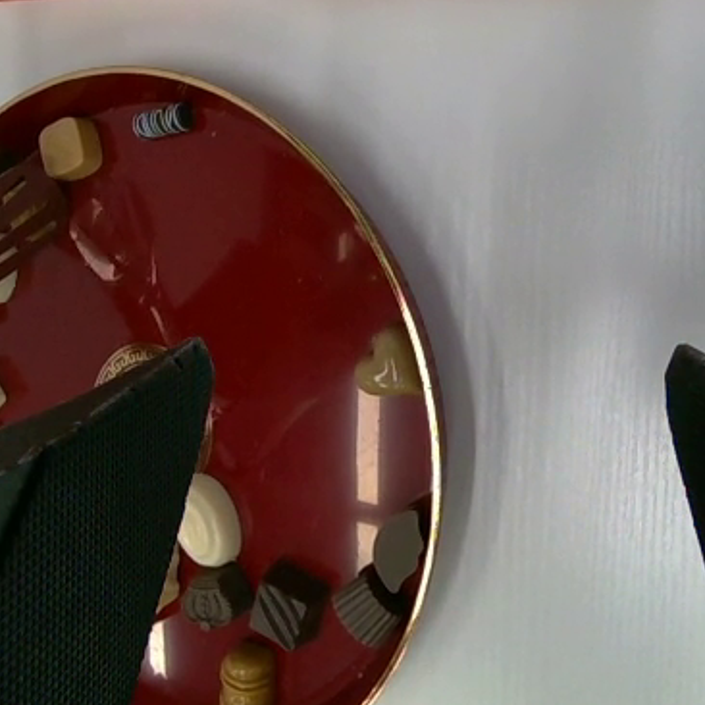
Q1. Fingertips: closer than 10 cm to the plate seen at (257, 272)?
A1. no

